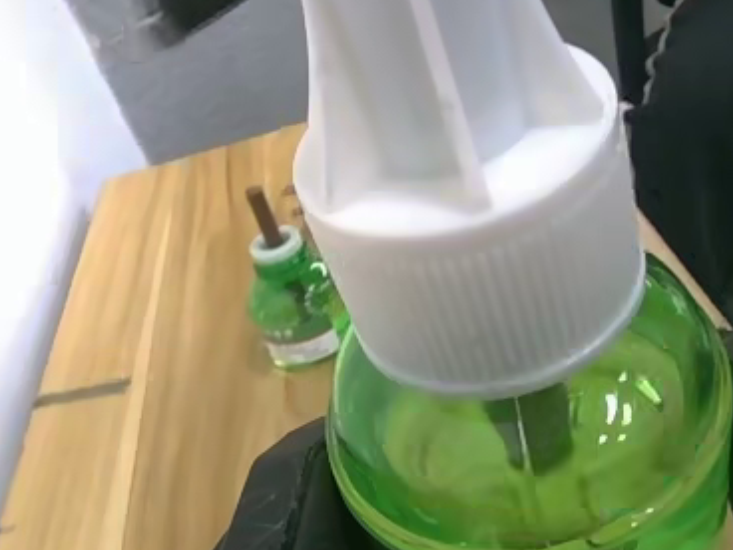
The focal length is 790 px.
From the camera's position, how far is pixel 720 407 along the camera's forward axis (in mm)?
72

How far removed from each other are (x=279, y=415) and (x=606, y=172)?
260 millimetres

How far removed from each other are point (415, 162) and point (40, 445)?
307mm

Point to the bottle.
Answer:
[532, 469]

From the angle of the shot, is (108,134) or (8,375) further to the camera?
(108,134)

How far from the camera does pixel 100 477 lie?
0.301 m

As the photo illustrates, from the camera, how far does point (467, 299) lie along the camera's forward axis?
61 millimetres

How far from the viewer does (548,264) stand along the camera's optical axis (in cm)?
6.0

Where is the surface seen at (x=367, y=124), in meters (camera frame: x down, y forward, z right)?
(-0.012, 0.062, 0.000)

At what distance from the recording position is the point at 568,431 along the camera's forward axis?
0.068 m

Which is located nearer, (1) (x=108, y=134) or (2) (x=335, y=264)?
(2) (x=335, y=264)

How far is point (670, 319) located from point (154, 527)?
0.240 metres

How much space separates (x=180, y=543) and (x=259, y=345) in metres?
0.105

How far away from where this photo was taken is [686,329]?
0.240ft

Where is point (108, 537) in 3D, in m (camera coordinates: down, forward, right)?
(0.091, 0.276, -0.089)

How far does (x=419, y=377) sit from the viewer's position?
67 millimetres

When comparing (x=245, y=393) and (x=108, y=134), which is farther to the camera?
(x=108, y=134)

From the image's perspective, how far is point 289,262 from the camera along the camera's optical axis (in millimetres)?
317
